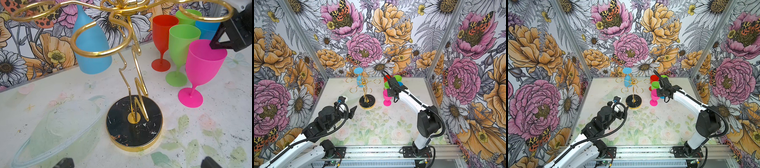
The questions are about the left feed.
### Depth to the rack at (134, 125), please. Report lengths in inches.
14.8

